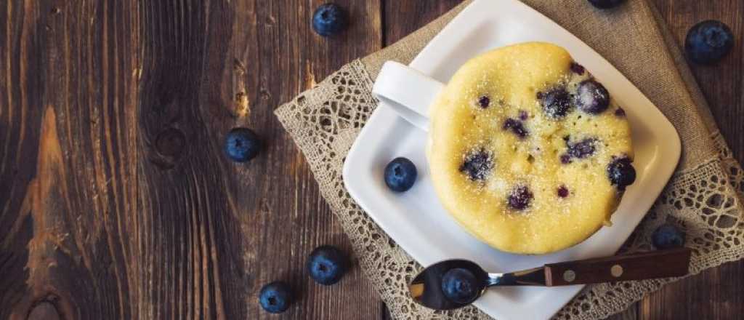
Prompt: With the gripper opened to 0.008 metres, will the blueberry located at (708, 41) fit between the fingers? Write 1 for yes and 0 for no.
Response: 0

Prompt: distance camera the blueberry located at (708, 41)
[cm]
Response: The depth is 50.6 centimetres.

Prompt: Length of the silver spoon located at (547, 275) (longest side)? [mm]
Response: About 120 millimetres.

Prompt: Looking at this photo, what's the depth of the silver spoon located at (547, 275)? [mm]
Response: Maybe 477 millimetres.

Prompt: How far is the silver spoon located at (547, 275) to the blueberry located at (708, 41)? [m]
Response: Best guess: 0.132 metres.

